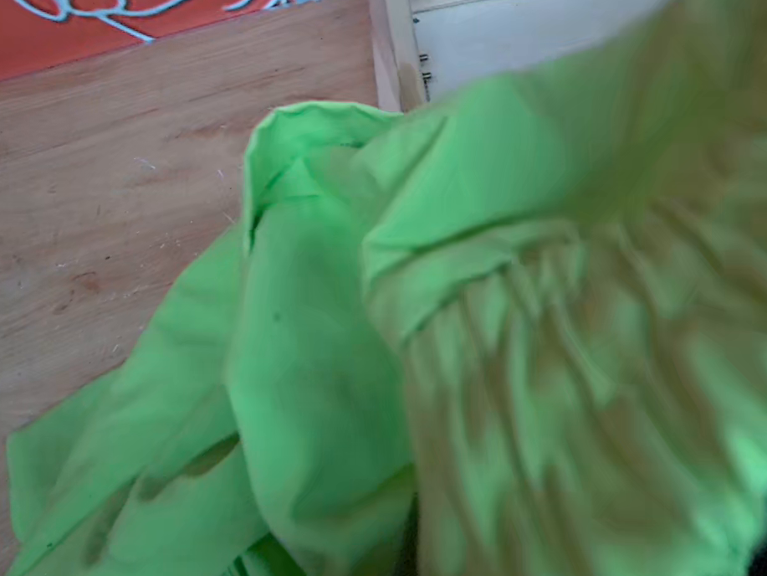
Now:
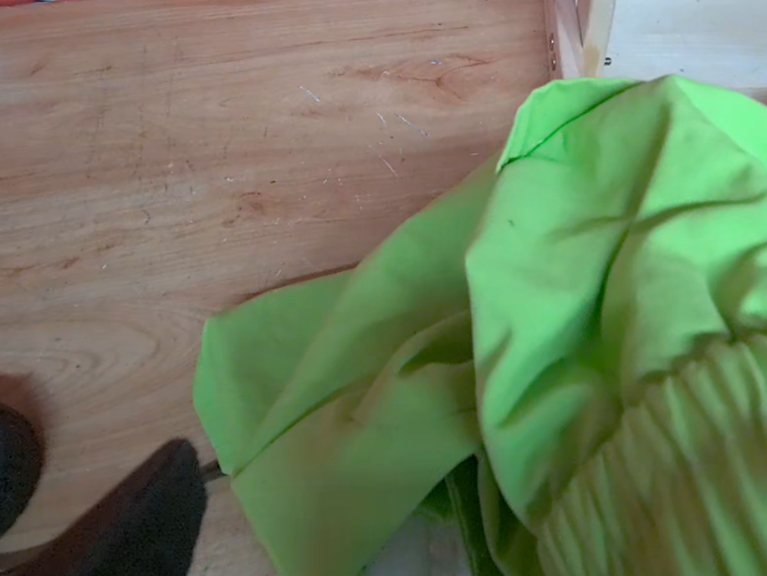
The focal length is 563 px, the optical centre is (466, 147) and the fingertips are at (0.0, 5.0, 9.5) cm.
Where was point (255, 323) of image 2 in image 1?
[61, 424]
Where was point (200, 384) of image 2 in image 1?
[14, 492]
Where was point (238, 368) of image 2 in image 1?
[43, 475]
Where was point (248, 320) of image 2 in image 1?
[54, 422]
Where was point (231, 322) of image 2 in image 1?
[34, 429]
